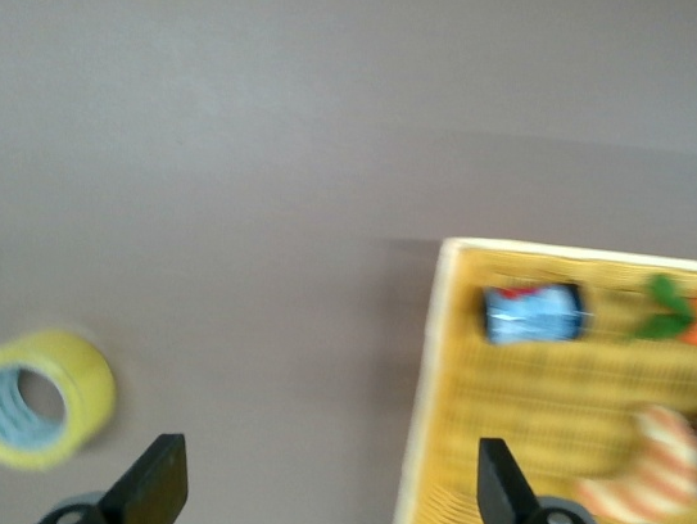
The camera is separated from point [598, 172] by four hundred seventeen millimetres.
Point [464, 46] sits four hundred fourteen millimetres from the camera.
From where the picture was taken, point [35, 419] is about four hundred eighty-seven millimetres away.
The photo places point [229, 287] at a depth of four hundred sixty millimetres.
